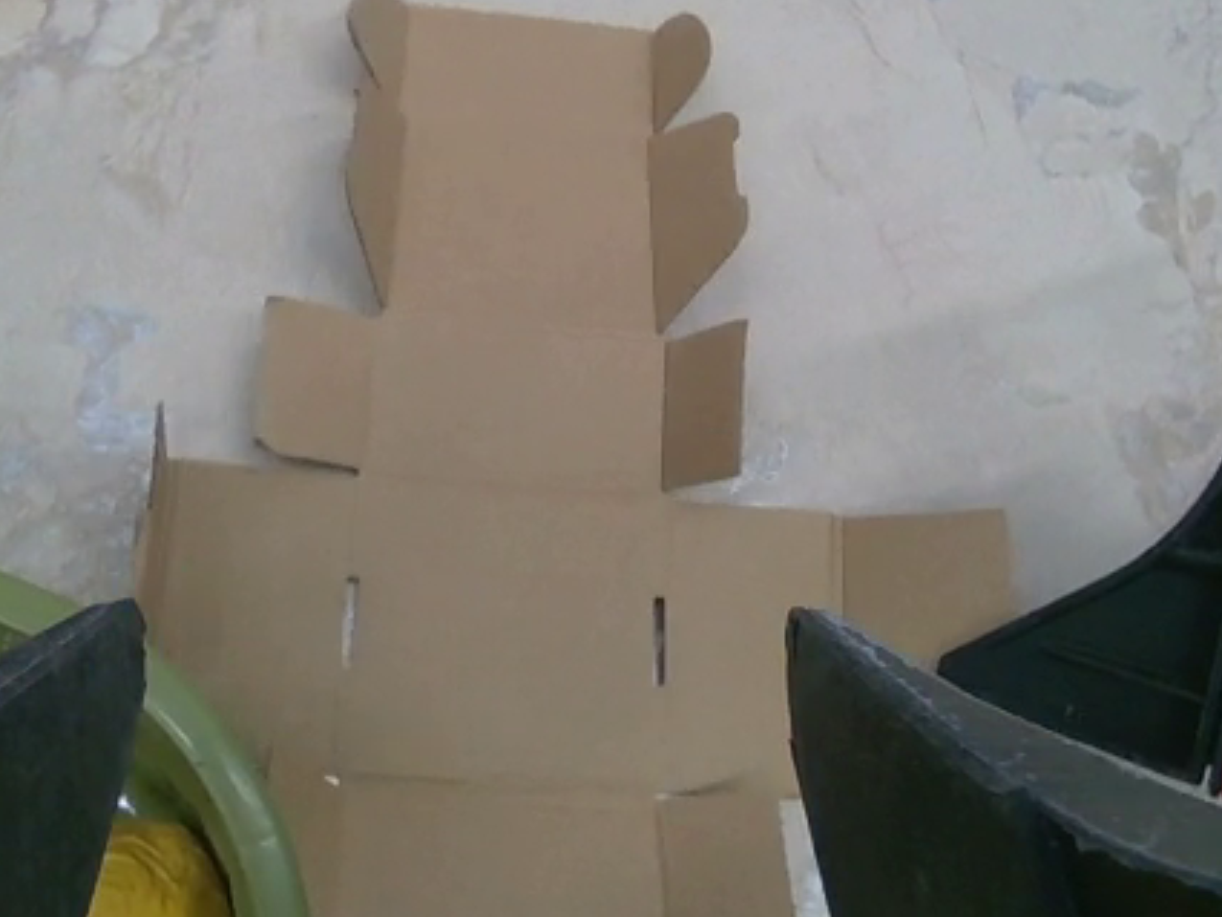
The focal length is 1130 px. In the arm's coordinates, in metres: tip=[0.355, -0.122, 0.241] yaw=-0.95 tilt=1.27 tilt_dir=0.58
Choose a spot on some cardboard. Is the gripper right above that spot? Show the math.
Cardboard: at (493, 656)
Going straight down, the gripper lands at: (382, 815)
Offset right in the image ≈ 0.035 m
Offset up in the image ≈ 0.052 m
Image right, in the arm's axes = (cos(yaw), sin(yaw)) = (cos(-0.95), sin(-0.95)) = (0.582, -0.813)
Image up, in the arm's axes = (-sin(yaw), cos(yaw)) = (0.813, 0.582)
Move = offset right · image right + offset up · image up = 0.035 · (0.582, -0.813) + 0.052 · (0.813, 0.582) = (0.063, 0.002) m
Goal = tip + move = (0.355, -0.122) + (0.063, 0.002) = (0.418, -0.120) m
Length of the move = √(0.063² + 0.002²) = 0.063 m
Lined up (within 0.02 m)? 0.063 ≥ 0.02, so no
